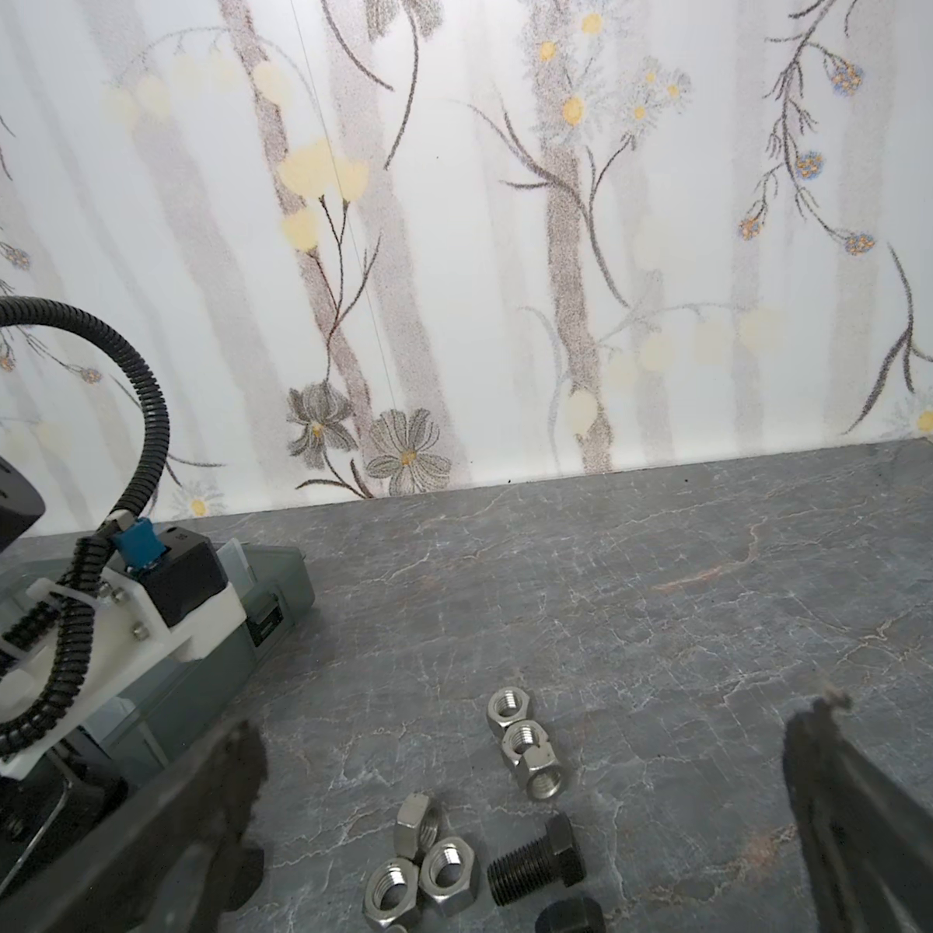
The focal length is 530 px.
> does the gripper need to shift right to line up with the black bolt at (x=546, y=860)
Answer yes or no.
yes
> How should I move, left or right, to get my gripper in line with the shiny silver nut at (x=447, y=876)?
left
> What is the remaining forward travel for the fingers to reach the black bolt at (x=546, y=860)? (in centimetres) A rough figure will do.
~7 cm
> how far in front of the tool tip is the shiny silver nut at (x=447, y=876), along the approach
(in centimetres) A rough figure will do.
~8 cm
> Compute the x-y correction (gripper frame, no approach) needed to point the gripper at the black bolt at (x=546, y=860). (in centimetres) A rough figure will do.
1 cm to the right and 16 cm down
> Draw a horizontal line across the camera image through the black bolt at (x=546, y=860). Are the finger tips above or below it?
above
